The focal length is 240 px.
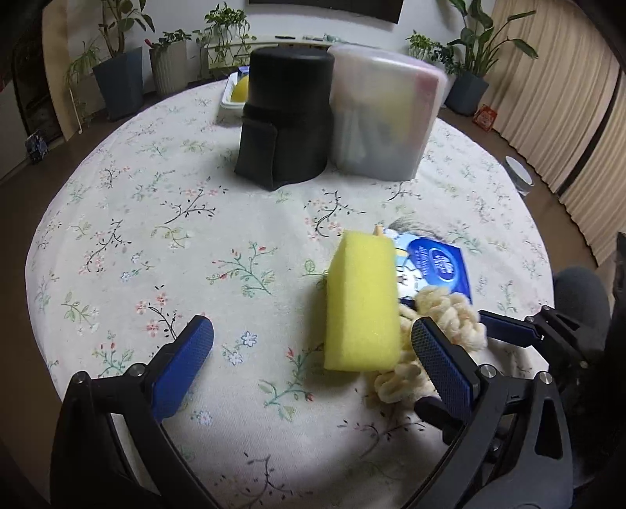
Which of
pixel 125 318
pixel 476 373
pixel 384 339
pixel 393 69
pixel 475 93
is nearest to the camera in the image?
pixel 476 373

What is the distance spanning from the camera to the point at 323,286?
6.12 inches

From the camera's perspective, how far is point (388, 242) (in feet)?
0.374

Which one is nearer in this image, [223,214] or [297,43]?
[223,214]

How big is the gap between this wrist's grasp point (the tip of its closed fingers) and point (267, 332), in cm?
2.9

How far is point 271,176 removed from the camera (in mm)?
196

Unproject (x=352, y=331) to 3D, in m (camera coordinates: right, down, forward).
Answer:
(0.016, 0.032, 0.090)

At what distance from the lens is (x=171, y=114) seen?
28.6cm

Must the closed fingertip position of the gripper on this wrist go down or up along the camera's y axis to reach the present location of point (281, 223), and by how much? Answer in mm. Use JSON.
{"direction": "up", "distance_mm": 55}

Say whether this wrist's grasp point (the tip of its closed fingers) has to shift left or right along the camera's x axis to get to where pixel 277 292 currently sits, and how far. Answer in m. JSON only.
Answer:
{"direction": "left", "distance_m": 0.021}

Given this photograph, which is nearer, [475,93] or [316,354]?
[316,354]

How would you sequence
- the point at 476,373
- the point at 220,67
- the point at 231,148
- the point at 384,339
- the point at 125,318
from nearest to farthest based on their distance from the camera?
the point at 476,373 → the point at 384,339 → the point at 125,318 → the point at 231,148 → the point at 220,67

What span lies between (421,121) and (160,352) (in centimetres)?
24.8

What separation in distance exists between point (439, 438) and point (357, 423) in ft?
0.188

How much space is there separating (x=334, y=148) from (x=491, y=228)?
198 millimetres

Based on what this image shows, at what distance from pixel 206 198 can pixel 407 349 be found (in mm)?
185

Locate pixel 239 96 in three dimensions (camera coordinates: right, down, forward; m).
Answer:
(-0.090, -0.191, 0.248)

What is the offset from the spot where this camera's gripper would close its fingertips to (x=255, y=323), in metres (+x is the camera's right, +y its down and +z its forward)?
(-0.033, 0.009, 0.005)

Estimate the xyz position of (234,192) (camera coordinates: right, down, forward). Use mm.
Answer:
(-66, -50, 197)

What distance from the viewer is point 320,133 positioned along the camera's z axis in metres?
0.192

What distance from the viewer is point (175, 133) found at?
0.251 metres

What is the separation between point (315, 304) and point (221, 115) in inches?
11.54

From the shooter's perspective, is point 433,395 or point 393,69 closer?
point 433,395

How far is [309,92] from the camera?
0.508 feet

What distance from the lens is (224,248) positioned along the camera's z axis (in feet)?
0.535

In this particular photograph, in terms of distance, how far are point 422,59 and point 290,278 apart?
8.246ft

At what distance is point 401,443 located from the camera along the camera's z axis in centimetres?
9.9
